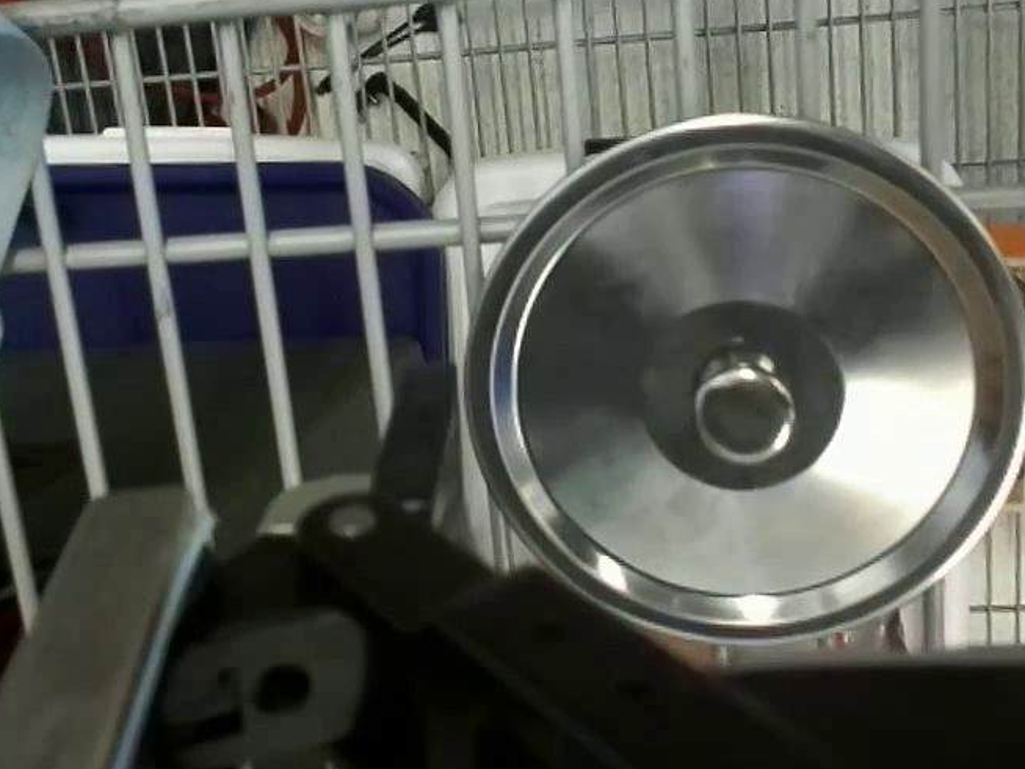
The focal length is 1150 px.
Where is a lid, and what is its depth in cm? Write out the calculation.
Pixel: (746, 362)
Edges: (479, 311), (1022, 447)
Size in pixels = √((1022 - 479)² + (447 - 311)²) = 560 px
True size ≈ 9.4 cm
Depth = focal length × true size / size in pixels = 1150 × 9.4 / 560 = 19.3 cm
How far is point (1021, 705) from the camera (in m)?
0.093
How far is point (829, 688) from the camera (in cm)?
9.2
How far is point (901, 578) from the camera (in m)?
0.192
